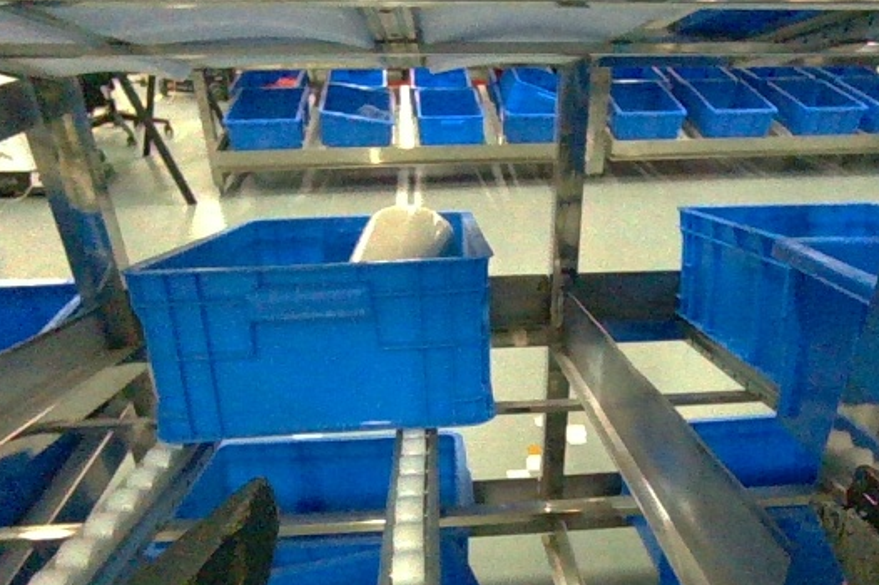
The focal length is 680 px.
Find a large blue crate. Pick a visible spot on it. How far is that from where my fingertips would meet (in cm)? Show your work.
Where the fingertips would meet: pixel (562, 503), depth ~ 10.0 cm
Large blue crate: pixel (278, 338), depth ~ 59.3 cm
Ahead = object depth - fingertip depth = 59.3 - 10.0 = 49.3 cm
Right of the fingertips ~ -20.6 cm
Down from the fingertips ~ -3.3 cm
Distance = sqrt(ahead**2 + right**2 + down**2) = sqrt(49.3**2 + (-20.6)**2 + (-3.3)**2) = 53.5 cm
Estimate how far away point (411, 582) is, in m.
0.449
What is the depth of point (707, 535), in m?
0.476
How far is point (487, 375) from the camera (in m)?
0.648
